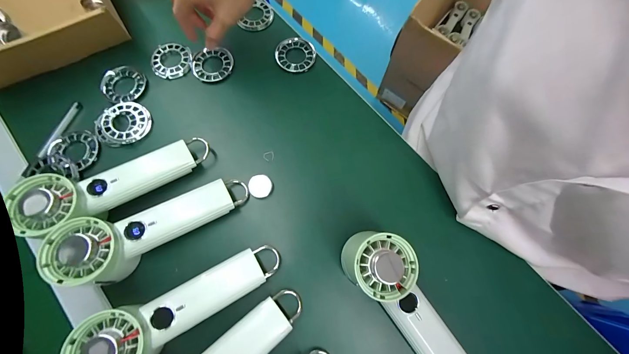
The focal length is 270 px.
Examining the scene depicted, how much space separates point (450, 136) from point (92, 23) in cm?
45.5

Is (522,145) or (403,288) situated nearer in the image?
(522,145)

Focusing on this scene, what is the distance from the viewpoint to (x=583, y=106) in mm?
165

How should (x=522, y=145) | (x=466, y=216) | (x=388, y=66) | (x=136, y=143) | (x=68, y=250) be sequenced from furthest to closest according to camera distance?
1. (x=388, y=66)
2. (x=136, y=143)
3. (x=466, y=216)
4. (x=68, y=250)
5. (x=522, y=145)

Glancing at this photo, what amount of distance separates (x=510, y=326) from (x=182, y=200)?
45.1 centimetres

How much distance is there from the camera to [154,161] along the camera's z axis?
1.034ft

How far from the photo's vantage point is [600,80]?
153 millimetres

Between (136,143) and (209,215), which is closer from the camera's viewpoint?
(209,215)

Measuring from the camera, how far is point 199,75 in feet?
1.26

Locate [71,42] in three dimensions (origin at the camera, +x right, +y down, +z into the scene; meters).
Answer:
(-0.316, -0.174, 0.346)

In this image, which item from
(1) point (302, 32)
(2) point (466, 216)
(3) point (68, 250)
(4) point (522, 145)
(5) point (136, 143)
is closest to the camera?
(4) point (522, 145)

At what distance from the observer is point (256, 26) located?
0.41 m

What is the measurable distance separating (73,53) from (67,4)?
3.51 inches

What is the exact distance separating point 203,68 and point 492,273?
48.4 centimetres

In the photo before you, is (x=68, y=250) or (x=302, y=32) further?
(x=302, y=32)

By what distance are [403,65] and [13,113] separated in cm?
100.7

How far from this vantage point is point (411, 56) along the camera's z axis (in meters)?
0.91

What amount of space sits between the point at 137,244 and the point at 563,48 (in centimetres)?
38.4

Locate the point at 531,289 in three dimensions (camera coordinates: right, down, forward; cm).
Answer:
(27.6, 14.3, 33.9)

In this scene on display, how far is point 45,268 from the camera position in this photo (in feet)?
0.80

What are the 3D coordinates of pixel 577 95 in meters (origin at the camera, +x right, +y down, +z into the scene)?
(0.164, -0.051, 0.166)

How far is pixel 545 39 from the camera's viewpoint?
0.557ft

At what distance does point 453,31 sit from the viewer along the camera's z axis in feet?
3.97
